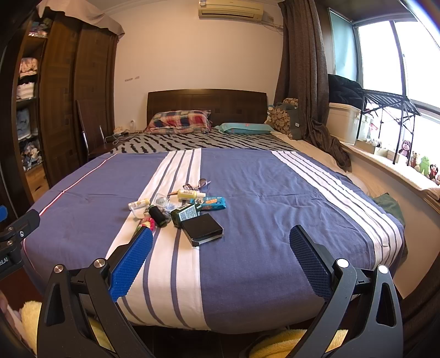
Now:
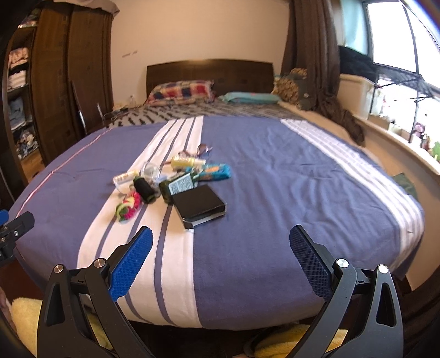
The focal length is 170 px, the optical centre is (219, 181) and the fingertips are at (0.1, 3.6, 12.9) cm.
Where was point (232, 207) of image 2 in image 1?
[227, 231]
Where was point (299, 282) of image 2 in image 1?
[277, 285]
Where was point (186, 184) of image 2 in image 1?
[192, 213]
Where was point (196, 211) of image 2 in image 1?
[201, 233]
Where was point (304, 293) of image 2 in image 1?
[282, 293]
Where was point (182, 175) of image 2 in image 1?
[189, 206]
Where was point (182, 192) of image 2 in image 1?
[189, 219]
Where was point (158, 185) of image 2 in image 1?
[169, 213]
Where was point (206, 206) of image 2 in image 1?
[208, 229]
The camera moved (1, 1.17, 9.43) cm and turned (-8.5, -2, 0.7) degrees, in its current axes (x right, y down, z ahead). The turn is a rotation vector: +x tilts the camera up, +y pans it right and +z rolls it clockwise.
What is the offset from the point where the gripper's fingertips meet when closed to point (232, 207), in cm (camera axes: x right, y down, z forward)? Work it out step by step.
In image 1: (227, 231)
Lens distortion: small
Without the rotation = (227, 231) rotated by (8.5, 2, -0.7) degrees = (233, 205)
Shift in y = 205 − 207 = -2 px, too small to triangulate
Depth ≈ 28.7 cm
Right of the camera = (x − centre x) × depth ÷ focal length = (232 − 219) × 28.7 ÷ 170 = 2.2 cm
Down from the camera = (y − centre y) × depth ÷ focal length = (207 − 181) × 28.7 ÷ 170 = 4.4 cm
From the fingertips = (right, down, depth) − fingertips = (2.2, 4.4, 28.7) − (0.1, 3.6, 12.9) = (2.1, 0.8, 15.8) cm
Would closing now pinch that exact spot? no
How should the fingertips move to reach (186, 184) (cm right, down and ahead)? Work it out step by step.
In image 1: (192, 213)
Lens distortion: too large to triangulate
Depth ≈ 31.8 cm
Right of the camera = (x − centre x) × depth ÷ focal length = (186 − 219) × 31.8 ÷ 170 = -6.2 cm
Down from the camera = (y − centre y) × depth ÷ focal length = (184 − 181) × 31.8 ÷ 170 = 0.6 cm
From the fingertips = (right, down, depth) − fingertips = (-6.2, 0.6, 31.8) − (0.1, 3.6, 12.9) = (-6.3, -3.0, 18.9) cm
Would closing now pinch that exact spot? no
